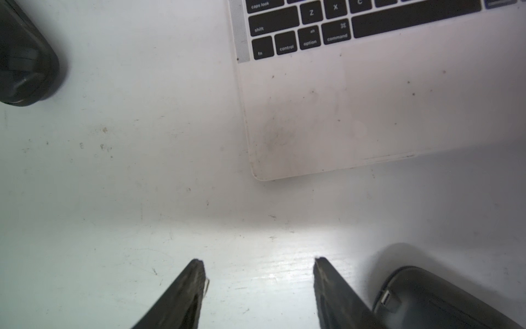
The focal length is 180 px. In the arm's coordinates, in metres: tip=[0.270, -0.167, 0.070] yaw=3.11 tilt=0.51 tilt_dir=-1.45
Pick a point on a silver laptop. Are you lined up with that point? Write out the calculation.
Silver laptop: pixel (369, 81)
Going straight down, the gripper lands at: (266, 228)
Offset right in the picture ≈ 0.082 m
Offset up in the picture ≈ 0.112 m
Picture right, in the arm's axes = (cos(yaw), sin(yaw)) = (cos(3.11), sin(3.11)) = (-1.000, 0.032)
Picture up, in the arm's axes = (-sin(yaw), cos(yaw)) = (-0.032, -1.000)
Move = offset right × picture right + offset up × picture up = 0.082 × (-1.000, 0.032) + 0.112 × (-0.032, -1.000) = (-0.086, -0.109) m
Goal = tip + move = (0.270, -0.167) + (-0.086, -0.109) = (0.184, -0.276) m
Distance to move = √((-0.086)² + (-0.109)²) = 0.139 m
Lined up (within 0.02 m)? 0.139 ≥ 0.02, so no
